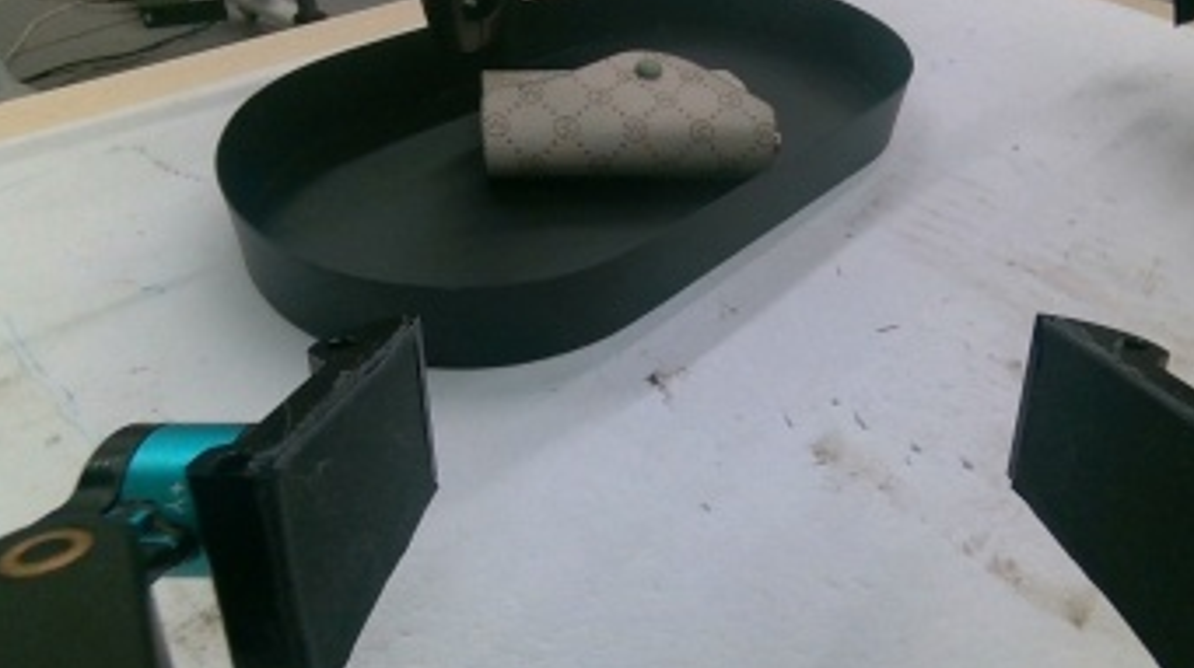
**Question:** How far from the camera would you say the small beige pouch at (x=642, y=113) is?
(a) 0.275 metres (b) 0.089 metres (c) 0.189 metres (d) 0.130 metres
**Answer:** (a)

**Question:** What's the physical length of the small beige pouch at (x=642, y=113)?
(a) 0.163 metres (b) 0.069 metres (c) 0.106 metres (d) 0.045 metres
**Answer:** (c)

